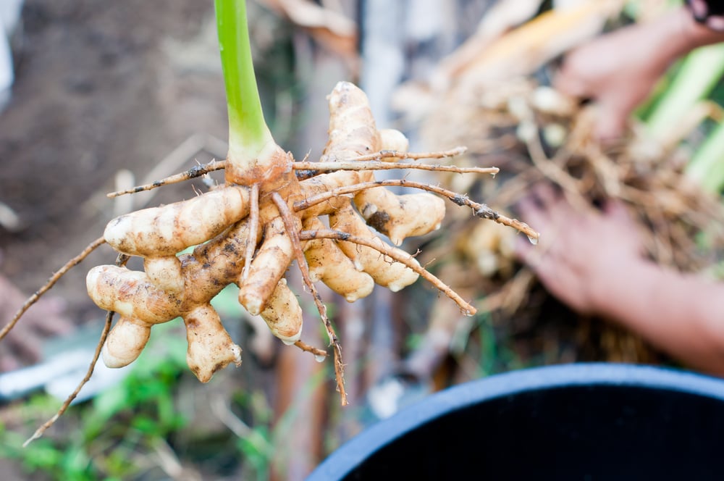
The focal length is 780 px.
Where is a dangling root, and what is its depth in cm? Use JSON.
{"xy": [312, 290], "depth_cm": 29.7}
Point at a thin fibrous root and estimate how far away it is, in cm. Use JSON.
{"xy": [429, 187], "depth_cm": 31.5}
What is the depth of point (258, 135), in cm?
29.5
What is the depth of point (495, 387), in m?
0.354
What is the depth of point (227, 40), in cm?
27.2
